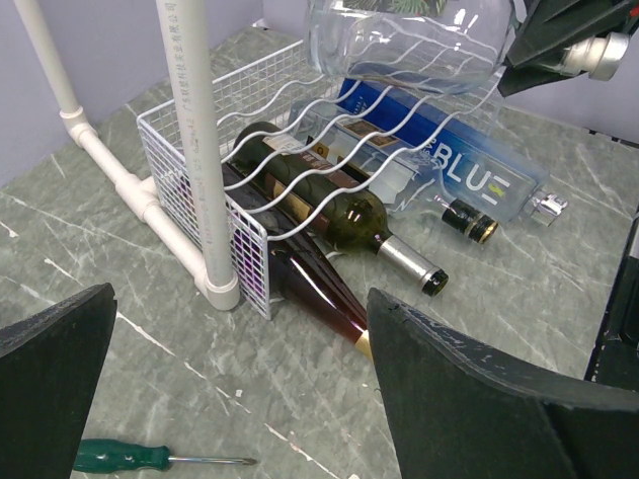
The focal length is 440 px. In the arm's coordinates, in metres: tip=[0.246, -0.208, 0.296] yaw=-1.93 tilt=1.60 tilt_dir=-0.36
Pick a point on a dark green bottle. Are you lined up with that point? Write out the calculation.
Dark green bottle: pixel (348, 223)
Spot straight below the gripper: below the image
Error right in the image ≈ 0.087 m
Error up in the image ≈ 0.232 m
Image right, in the arm's axes = (cos(yaw), sin(yaw)) = (cos(-1.93), sin(-1.93)) = (-0.352, -0.936)
Image up, in the arm's axes = (-sin(yaw), cos(yaw)) = (0.936, -0.352)
Move = error right · image right + error up · image up = 0.087 · (-0.352, -0.936) + 0.232 · (0.936, -0.352) = (0.187, -0.163) m
Goal = tip + move = (0.246, -0.208) + (0.187, -0.163) = (0.433, -0.371) m
Distance to move = √(0.187² + (-0.163)²) = 0.248 m
Lined up (within 0.02 m)? 0.248 ≥ 0.02, so no
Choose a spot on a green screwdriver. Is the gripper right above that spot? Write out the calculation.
Green screwdriver: pixel (107, 456)
Spot straight below the gripper: below the image
Error right in the image ≈ -0.134 m
Error up in the image ≈ 0.019 m
Image right, in the arm's axes = (cos(yaw), sin(yaw)) = (cos(-1.93), sin(-1.93)) = (-0.352, -0.936)
Image up, in the arm's axes = (-sin(yaw), cos(yaw)) = (0.936, -0.352)
Move = error right · image right + error up · image up = -0.134 · (-0.352, -0.936) + 0.019 · (0.936, -0.352) = (0.065, 0.119) m
Goal = tip + move = (0.246, -0.208) + (0.065, 0.119) = (0.311, -0.089) m
Distance to move = √(0.065² + 0.119²) = 0.136 m
Lined up (within 0.02 m)? 0.136 ≥ 0.02, so no
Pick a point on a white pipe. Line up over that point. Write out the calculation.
White pipe: pixel (181, 24)
Spot straight below the gripper: below the image
Error right in the image ≈ -0.034 m
Error up in the image ≈ 0.156 m
Image right, in the arm's axes = (cos(yaw), sin(yaw)) = (cos(-1.93), sin(-1.93)) = (-0.352, -0.936)
Image up, in the arm's axes = (-sin(yaw), cos(yaw)) = (0.936, -0.352)
Move = error right · image right + error up · image up = -0.034 · (-0.352, -0.936) + 0.156 · (0.936, -0.352) = (0.158, -0.023) m
Goal = tip + move = (0.246, -0.208) + (0.158, -0.023) = (0.404, -0.231) m
Distance to move = √(0.158² + (-0.023)²) = 0.160 m
Lined up to begin with (within 0.02 m)? 0.160 ≥ 0.02, so no
